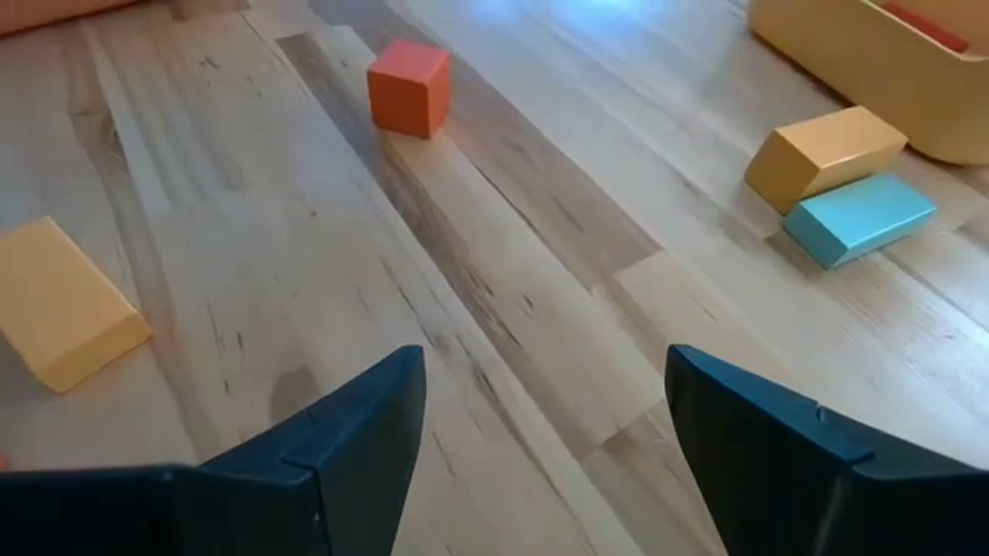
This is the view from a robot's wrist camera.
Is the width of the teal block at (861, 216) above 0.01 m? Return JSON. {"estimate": true}
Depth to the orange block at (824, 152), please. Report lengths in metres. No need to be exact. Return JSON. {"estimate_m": 0.22}
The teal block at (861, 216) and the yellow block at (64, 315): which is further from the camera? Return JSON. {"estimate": "teal block"}
